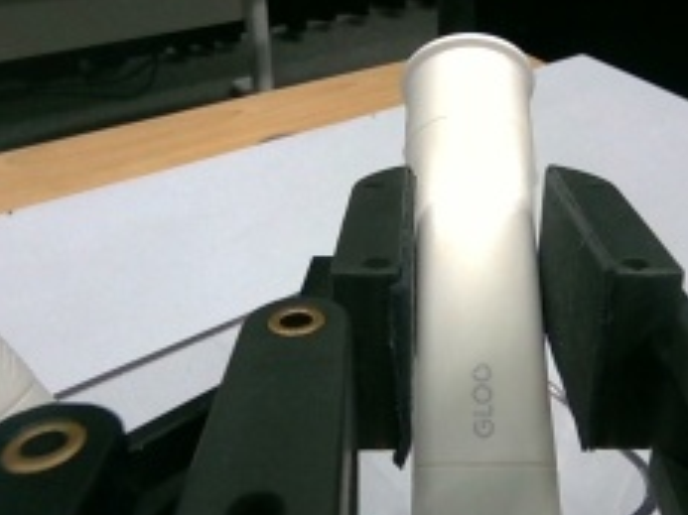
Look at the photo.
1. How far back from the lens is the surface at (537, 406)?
8.9 cm
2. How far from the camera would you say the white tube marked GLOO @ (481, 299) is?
9.3 cm
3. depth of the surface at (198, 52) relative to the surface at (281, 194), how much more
191.4 cm
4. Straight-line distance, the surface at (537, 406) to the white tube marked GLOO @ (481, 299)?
1.7 cm
